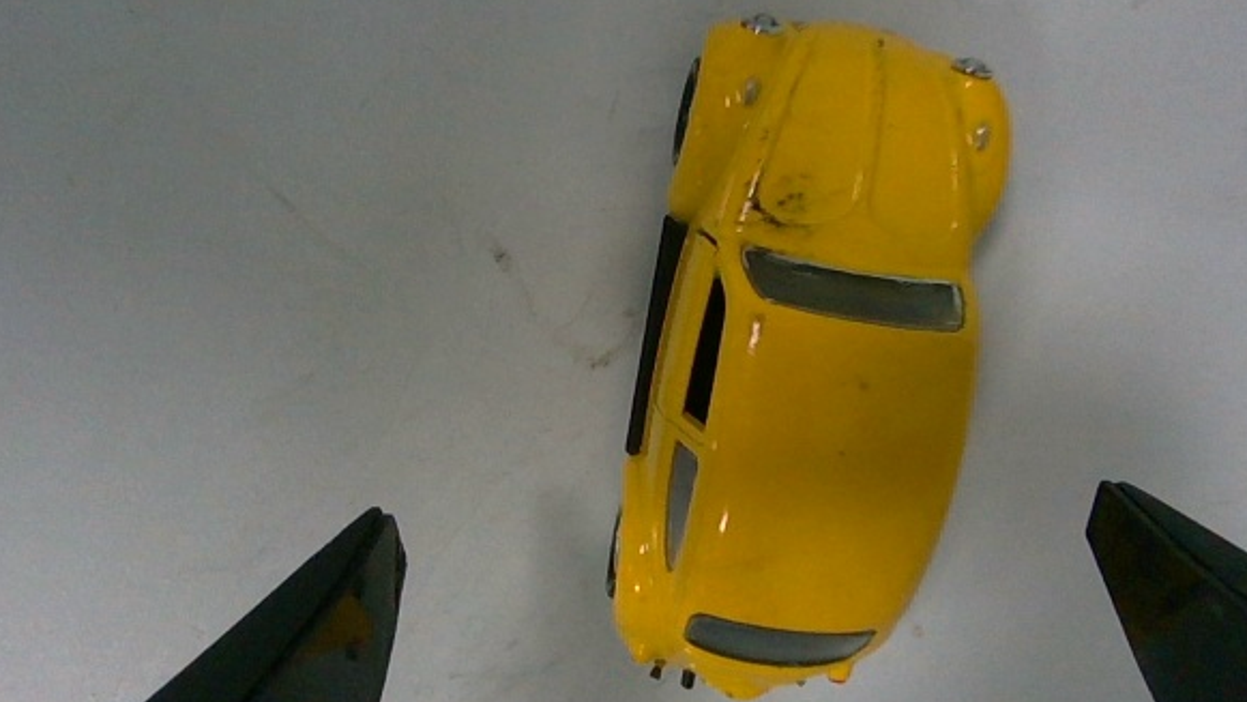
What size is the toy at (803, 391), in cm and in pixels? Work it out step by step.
Actual size ≈ 8.8 cm
Edge pixels: (756, 695), (861, 27)
Apparent size = √((861 - 756)² + (695 - 27)²) = 676 px
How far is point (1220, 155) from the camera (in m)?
0.14
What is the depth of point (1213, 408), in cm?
15.1
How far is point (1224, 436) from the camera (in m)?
0.15
